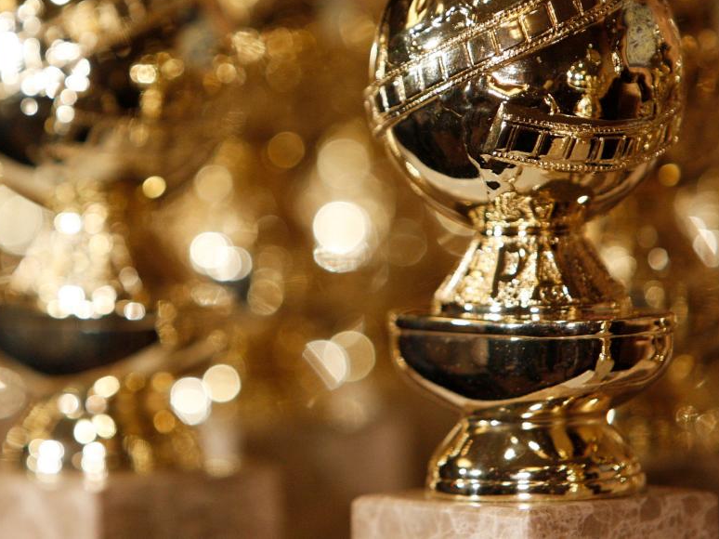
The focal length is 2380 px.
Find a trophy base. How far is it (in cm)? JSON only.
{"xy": [532, 400], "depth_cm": 62.1}
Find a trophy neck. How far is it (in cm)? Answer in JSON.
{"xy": [531, 276], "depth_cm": 62.9}
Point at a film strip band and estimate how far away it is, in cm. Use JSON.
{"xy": [511, 35], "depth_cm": 60.2}
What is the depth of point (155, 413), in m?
0.74
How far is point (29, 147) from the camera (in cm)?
71.8
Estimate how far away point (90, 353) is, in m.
0.72
